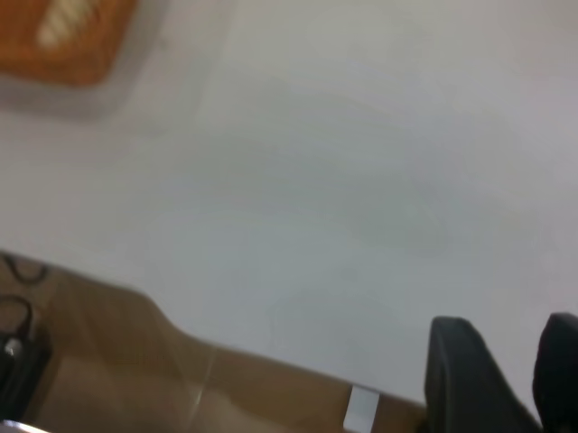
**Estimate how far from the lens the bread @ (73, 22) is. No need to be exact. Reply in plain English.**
Around 0.49m.

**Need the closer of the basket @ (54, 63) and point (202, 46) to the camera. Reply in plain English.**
The basket @ (54, 63), by the look of it.

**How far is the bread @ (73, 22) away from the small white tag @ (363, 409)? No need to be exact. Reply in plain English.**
About 0.41m apart.

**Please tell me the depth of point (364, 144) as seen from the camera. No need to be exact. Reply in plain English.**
I'd estimate 0.51m.

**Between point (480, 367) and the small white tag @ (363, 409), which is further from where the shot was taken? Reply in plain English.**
The small white tag @ (363, 409) sits farther back.

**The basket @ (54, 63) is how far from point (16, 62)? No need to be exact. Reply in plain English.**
0.03m

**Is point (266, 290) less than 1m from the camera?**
Yes.

